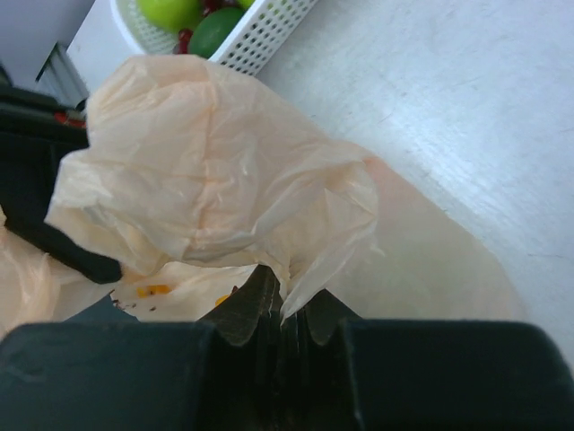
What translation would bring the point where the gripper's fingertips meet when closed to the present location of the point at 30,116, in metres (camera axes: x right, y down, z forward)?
(-0.126, -0.068, 0.028)

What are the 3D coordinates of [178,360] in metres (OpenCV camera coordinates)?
(-0.010, 0.013, 0.031)

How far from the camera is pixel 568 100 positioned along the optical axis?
270 mm

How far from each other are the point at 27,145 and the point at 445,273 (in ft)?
1.00

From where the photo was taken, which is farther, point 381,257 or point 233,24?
point 233,24

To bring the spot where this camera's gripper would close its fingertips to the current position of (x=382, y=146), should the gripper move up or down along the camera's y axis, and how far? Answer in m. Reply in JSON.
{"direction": "up", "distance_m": 0.083}

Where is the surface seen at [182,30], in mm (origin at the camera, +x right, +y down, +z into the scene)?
(-126, -227, 431)

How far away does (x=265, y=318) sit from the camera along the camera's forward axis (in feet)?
0.27

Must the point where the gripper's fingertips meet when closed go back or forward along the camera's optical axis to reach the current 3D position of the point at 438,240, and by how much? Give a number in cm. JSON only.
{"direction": "forward", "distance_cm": 15.4}

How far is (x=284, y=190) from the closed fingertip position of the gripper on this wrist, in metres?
0.05

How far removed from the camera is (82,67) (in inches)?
23.92

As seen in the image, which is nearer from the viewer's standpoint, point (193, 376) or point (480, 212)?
point (193, 376)

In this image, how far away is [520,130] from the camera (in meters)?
0.28

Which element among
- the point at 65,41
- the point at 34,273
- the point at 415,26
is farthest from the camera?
the point at 65,41

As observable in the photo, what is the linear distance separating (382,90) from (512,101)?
0.11 meters

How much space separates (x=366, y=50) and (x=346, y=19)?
0.04m

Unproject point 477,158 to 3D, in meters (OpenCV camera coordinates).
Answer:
(0.163, -0.047, 0.297)

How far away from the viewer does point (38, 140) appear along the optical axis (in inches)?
7.24

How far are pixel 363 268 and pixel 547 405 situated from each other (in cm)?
29.5

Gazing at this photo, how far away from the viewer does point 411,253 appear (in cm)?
30.6

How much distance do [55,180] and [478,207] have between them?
1.000ft

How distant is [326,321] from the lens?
0.08m

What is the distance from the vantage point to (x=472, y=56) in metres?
0.30

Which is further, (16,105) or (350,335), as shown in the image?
(16,105)

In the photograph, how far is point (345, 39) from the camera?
0.37 meters

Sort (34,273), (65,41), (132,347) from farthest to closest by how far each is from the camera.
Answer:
(65,41) > (34,273) > (132,347)

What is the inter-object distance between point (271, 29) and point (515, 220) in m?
0.29
